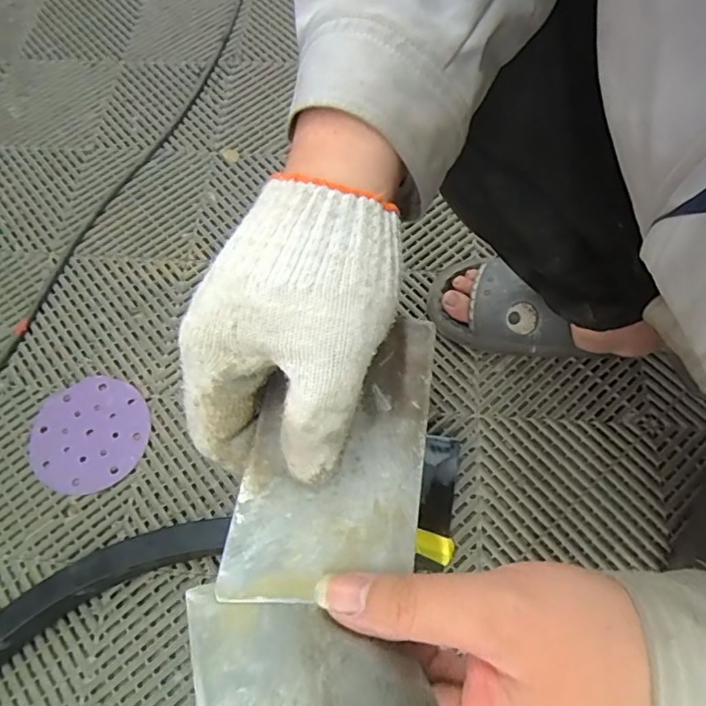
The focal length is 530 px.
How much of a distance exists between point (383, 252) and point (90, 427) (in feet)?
1.815

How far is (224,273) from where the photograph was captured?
0.206 meters

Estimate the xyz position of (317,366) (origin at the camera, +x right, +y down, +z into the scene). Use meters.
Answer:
(-0.013, 0.005, 0.193)

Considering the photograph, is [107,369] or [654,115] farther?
[107,369]

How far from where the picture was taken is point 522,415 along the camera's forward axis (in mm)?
633

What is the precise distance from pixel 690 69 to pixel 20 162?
88.5cm

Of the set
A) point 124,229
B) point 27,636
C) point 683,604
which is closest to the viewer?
point 683,604

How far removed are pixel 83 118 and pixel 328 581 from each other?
86.6 cm

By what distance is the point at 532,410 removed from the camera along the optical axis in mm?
634

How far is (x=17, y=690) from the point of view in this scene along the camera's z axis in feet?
1.729

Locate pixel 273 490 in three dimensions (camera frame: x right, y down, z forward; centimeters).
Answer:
(-3.3, 5.7, 22.0)

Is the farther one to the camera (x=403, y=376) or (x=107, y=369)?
(x=107, y=369)

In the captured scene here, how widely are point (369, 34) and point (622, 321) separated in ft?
1.462

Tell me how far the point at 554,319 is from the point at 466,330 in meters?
0.105

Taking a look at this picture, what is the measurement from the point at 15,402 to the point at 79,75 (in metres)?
0.546

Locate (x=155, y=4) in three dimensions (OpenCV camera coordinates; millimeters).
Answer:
(-344, -607, 926)

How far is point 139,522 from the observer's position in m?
0.599

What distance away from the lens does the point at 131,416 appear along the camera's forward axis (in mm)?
641

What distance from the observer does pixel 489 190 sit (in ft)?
1.271

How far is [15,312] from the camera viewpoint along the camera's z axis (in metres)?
0.690

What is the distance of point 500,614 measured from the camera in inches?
6.78

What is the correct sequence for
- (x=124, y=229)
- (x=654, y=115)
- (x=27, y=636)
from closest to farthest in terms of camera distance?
(x=654, y=115)
(x=27, y=636)
(x=124, y=229)

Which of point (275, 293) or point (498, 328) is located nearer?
point (275, 293)
